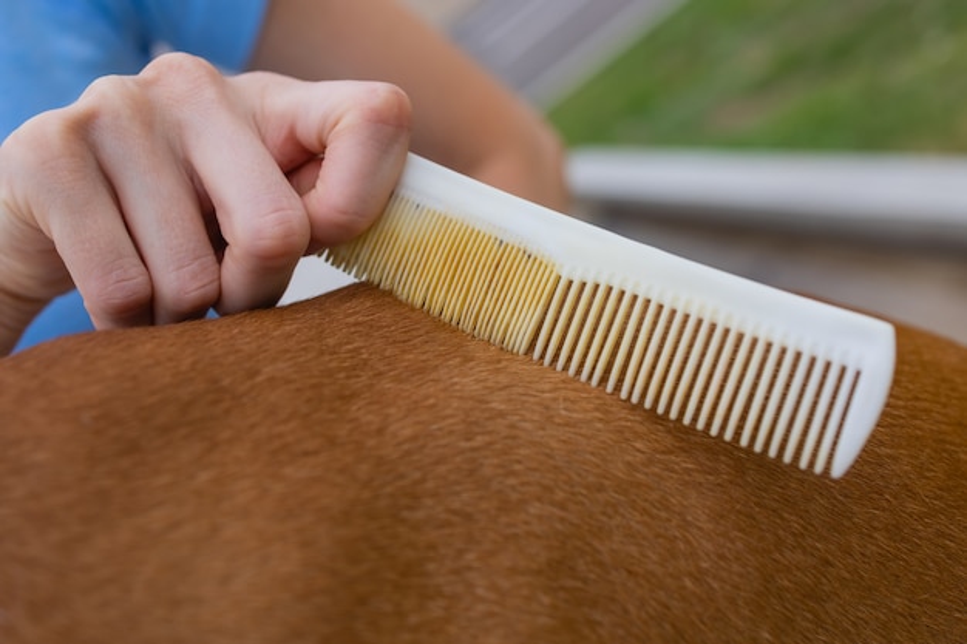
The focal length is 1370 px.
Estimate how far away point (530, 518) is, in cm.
30.4
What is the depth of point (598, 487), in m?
0.315
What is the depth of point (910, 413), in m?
0.364
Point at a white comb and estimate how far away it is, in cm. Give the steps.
Position in the image: (632, 317)
Opposite edges: (377, 224), (878, 410)
Apparent size = √((878 - 377)² + (410 - 224)²) = 534 px
Actual size ≈ 13.0 cm
Distance = focal length × actual size / apparent size = 1370 × 13.0 / 534 = 33.4 cm
